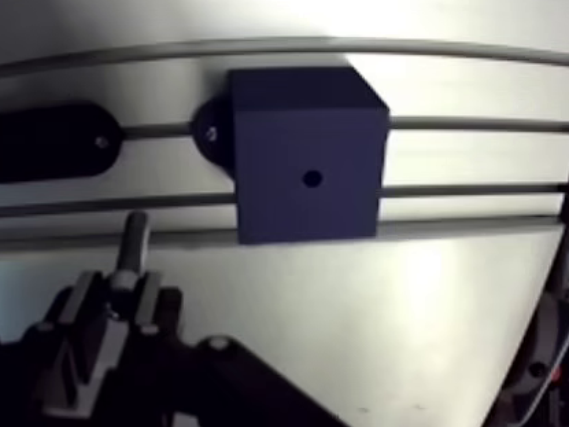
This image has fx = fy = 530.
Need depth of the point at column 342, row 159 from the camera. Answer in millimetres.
Close to 258 millimetres.
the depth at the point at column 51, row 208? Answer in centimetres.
Roughly 33.2 centimetres from the viewpoint.
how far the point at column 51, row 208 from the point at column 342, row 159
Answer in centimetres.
About 20.1 centimetres, straight-line.
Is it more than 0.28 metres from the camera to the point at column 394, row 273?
yes
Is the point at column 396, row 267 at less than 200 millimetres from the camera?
no
